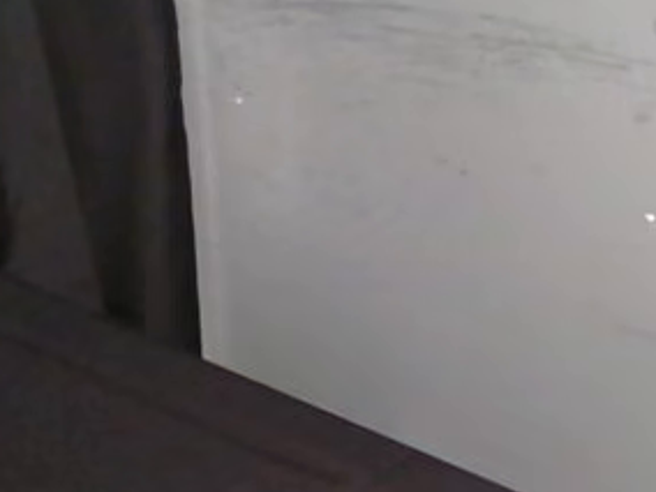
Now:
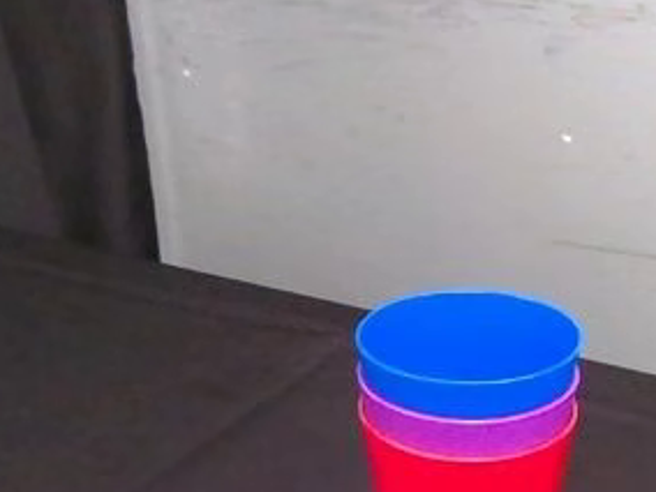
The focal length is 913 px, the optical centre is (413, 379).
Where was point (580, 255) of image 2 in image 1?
[655, 349]
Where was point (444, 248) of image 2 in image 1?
[502, 321]
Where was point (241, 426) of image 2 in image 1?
out of view
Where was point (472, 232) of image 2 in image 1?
[534, 307]
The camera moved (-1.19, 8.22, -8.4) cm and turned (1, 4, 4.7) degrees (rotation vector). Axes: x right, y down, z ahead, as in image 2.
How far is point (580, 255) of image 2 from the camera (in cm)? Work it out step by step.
Match in image 1: (655, 349)
Lens distortion: small
Without the rotation = (655, 349) rotated by (-1, -4, -4.7) degrees = (585, 348)
Disparity in y = 348 − 255 = 93 px
Pixels from centre = 348 − 379 = -31 px
Depth = (focal length × move down − pixels from centre × move ahead) ÷ disparity = (913 × 8.22 − (-31) × (-8.4)) ÷ 93 = (7504.86 − 260.4) ÷ 93 = 7244.46 ÷ 93 = 77.9 cm
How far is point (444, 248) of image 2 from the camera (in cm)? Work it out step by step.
Match in image 1: (502, 321)
Lens distortion: small
Without the rotation = (502, 321) rotated by (-1, -4, -4.7) degrees = (434, 333)
Disparity in y = 333 − 248 = 85 px
Pixels from centre = 333 − 379 = -46 px
Depth = (focal length × move down − pixels from centre × move ahead) ÷ disparity = (913 × 8.22 − (-46) × (-8.4)) ÷ 85 = (7504.86 − 386.4) ÷ 85 = 7118.46 ÷ 85 = 83.7 cm
